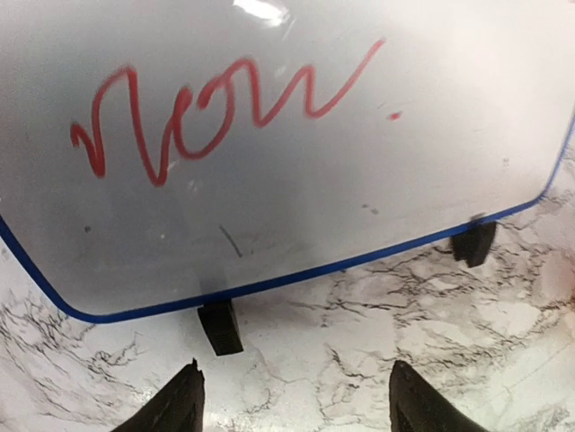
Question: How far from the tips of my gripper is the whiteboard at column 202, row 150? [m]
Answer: Distance from the fingertips to the whiteboard: 0.080 m.

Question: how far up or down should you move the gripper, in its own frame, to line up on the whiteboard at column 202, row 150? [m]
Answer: Go 0.070 m up.

